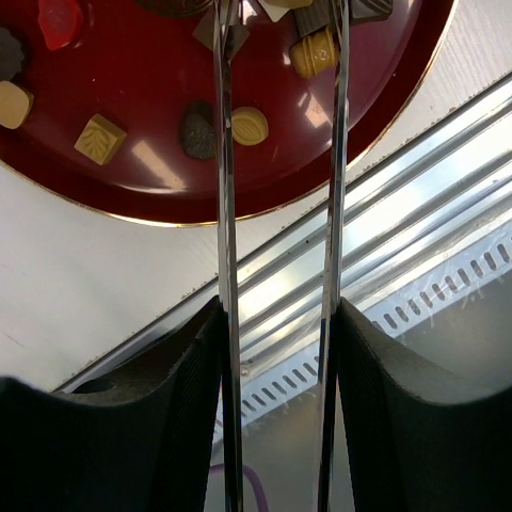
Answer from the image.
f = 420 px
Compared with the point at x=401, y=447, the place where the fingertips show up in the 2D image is higher.
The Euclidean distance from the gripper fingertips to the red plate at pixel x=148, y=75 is 17.3 cm.
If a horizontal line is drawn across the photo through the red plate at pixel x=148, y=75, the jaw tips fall below it.
